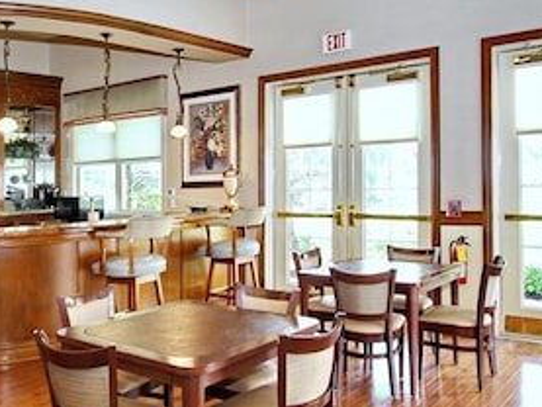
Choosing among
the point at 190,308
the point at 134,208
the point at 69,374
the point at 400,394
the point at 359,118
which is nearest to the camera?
the point at 69,374

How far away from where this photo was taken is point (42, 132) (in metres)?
9.04

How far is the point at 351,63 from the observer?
6.15m

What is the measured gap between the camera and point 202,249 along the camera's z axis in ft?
20.3

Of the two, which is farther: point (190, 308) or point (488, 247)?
point (488, 247)

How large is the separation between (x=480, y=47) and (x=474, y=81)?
0.97 ft

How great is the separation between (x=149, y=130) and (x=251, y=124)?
186 cm

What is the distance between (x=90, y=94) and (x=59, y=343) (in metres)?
6.42

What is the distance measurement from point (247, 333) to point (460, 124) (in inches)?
142

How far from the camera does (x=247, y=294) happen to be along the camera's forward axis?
3.41m

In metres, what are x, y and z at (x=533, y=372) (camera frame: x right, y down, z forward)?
(1.87, 1.21, 4.46)

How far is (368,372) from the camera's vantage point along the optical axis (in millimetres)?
4431

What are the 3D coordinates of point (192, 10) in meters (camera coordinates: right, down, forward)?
(-0.83, -2.03, 6.18)

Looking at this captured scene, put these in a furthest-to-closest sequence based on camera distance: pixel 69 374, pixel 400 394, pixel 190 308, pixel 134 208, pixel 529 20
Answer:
pixel 134 208
pixel 529 20
pixel 400 394
pixel 190 308
pixel 69 374

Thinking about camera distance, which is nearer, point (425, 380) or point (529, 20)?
point (425, 380)

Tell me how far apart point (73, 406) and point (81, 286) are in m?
2.90

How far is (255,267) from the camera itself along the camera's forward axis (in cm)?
678

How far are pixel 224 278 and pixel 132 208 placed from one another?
7.82ft

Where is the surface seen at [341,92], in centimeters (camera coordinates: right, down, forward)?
(73, -117, 631)

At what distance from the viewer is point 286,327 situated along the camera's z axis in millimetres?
2842

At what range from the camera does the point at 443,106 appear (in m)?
5.60

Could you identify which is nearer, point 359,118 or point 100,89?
point 359,118

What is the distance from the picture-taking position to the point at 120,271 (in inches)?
190
